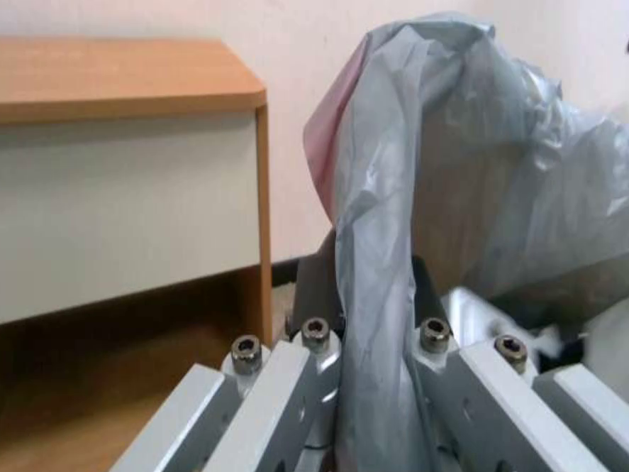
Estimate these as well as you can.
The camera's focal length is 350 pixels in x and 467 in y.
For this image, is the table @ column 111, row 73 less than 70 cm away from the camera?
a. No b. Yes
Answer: b
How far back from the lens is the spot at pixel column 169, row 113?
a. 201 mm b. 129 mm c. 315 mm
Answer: c
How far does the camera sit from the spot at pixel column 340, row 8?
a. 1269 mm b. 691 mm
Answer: b
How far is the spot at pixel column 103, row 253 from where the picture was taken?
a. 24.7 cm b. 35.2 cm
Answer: b
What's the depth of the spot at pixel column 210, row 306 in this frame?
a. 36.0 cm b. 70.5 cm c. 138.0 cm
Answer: b
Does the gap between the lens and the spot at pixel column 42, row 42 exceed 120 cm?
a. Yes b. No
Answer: b
